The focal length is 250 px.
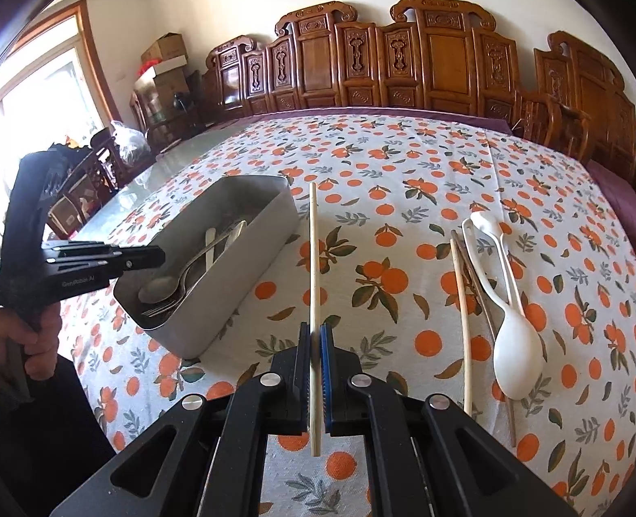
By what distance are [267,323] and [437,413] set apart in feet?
0.540

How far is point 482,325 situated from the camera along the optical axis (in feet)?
0.529

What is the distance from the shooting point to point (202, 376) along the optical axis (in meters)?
0.176

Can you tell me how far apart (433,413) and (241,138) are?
0.751m

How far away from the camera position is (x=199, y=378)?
174mm

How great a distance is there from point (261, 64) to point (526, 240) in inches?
67.76

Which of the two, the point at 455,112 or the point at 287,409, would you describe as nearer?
the point at 287,409

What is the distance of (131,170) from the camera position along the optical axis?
1.353 metres

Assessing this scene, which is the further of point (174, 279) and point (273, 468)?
point (174, 279)

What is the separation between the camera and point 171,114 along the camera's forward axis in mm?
1453

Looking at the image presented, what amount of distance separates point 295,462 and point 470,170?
0.417 metres

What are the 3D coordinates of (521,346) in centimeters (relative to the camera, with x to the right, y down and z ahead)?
(13.5, 5.6, 11.7)

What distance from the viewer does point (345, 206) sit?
29.8cm

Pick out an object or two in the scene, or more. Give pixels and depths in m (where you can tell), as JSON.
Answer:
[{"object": "bin", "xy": [251, 255], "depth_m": 0.222}, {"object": "glass-topped strip", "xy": [174, 166]}, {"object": "orange-print cloth", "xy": [397, 166], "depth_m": 0.352}, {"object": "pale chopstick", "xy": [314, 255]}]

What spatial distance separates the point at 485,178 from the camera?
0.300m

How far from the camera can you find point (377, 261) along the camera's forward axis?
0.228 meters

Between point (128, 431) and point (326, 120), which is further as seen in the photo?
point (326, 120)

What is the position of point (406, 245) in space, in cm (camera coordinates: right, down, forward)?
(8.7, -1.3, 23.5)
